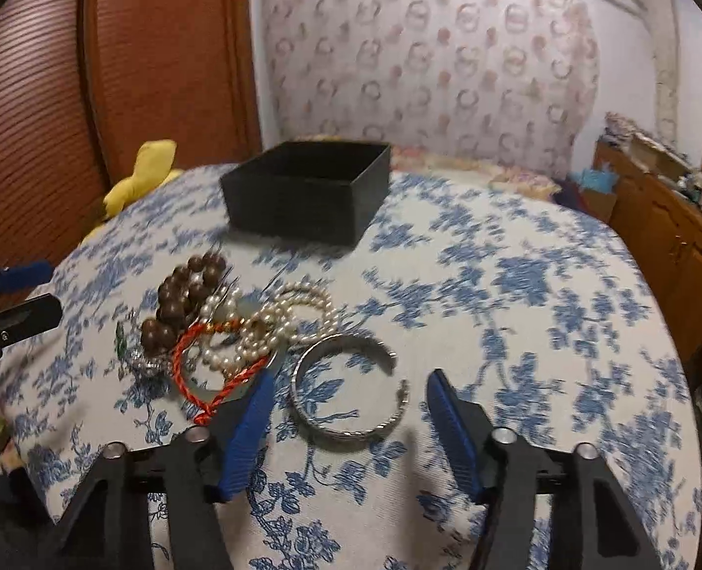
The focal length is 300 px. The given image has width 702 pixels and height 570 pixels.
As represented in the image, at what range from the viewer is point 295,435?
0.426 ft

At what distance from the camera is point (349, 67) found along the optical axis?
1.695m

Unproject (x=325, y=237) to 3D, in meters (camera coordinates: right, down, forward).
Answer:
(-0.020, -0.039, 0.246)

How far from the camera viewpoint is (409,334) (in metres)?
0.176

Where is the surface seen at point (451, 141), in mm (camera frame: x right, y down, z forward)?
(681, -994, 1839)

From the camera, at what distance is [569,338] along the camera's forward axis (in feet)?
0.536

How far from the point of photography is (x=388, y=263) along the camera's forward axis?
22.9cm

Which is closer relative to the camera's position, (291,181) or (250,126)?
(291,181)

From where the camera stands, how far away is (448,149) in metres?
1.884

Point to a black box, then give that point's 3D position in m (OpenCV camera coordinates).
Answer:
[307, 189], at (-0.033, -0.072, 0.221)

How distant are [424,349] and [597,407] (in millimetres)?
117

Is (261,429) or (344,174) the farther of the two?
(344,174)

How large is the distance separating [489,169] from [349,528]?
4.651ft

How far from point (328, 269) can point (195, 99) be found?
1.155m

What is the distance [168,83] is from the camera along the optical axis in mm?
755

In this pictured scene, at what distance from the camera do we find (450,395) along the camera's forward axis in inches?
3.70

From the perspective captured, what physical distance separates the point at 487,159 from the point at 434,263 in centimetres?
201.5

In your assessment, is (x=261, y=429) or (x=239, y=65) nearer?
(x=261, y=429)
